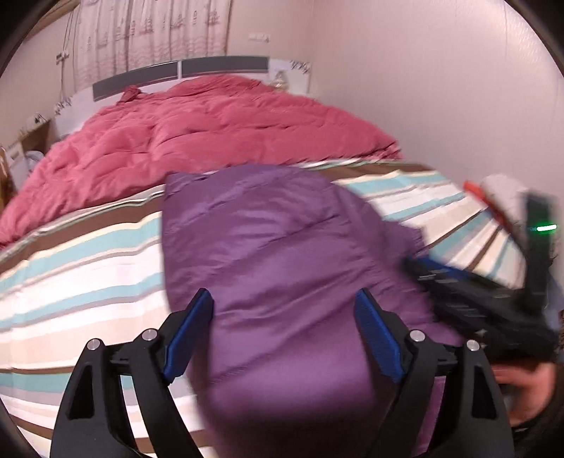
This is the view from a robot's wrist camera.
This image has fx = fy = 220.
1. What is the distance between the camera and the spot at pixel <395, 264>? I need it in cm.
About 18.2 centimetres.
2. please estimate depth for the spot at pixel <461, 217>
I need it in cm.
Roughly 44.0 centimetres from the viewpoint.
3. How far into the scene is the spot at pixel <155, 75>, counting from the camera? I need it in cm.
Approximately 136.8 centimetres.
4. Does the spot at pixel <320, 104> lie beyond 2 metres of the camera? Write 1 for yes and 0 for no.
0
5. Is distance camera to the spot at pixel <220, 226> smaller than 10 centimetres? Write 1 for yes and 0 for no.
0
